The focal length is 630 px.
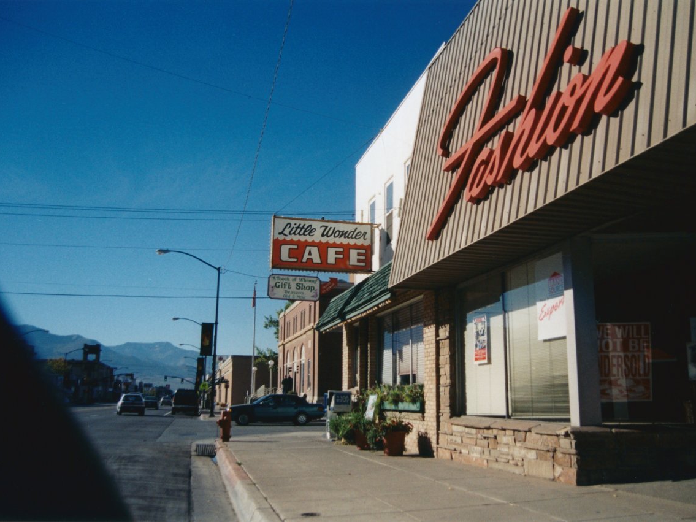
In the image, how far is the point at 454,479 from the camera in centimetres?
865

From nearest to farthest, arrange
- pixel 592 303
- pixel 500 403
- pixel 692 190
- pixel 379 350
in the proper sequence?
1. pixel 692 190
2. pixel 592 303
3. pixel 500 403
4. pixel 379 350

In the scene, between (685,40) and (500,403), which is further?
(500,403)

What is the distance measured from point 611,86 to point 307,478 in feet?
21.9

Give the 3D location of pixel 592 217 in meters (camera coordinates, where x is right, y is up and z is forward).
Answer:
(2.87, 0.51, 7.40)

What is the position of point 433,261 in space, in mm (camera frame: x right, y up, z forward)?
(1330, -1, 9857)

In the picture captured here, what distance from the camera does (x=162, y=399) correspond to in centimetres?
7573

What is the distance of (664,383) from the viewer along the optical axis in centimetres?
836

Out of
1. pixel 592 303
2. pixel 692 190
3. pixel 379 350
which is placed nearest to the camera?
pixel 692 190

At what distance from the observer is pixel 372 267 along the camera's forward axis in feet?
54.5

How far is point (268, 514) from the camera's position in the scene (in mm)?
6554

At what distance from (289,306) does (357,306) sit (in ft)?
131

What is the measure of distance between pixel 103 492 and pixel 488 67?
26.3 feet

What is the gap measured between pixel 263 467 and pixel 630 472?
588 centimetres

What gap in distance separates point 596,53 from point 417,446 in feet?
27.9

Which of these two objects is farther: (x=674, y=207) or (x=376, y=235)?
(x=376, y=235)

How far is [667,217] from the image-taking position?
7596 mm

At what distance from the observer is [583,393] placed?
7.75 m

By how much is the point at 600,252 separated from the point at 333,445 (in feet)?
29.1

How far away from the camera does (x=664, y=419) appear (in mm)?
8026

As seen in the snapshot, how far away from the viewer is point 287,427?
2809 centimetres

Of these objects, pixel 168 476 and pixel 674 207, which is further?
pixel 168 476

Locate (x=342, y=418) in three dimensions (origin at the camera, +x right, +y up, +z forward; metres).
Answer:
(-0.13, -3.68, 14.87)
